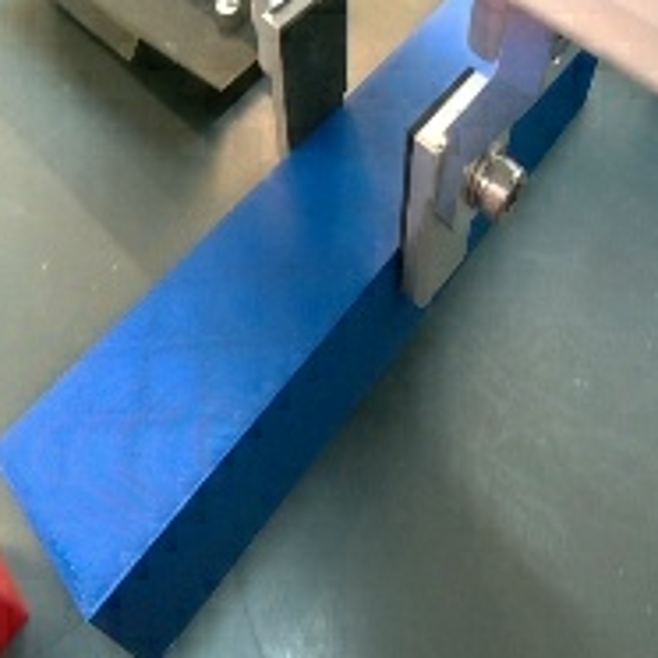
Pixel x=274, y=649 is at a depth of 128 mm.
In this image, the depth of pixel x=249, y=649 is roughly 128 mm.
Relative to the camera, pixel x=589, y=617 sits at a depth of 127 mm.
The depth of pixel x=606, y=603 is 128 mm.
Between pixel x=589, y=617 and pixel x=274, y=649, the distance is 74 mm.
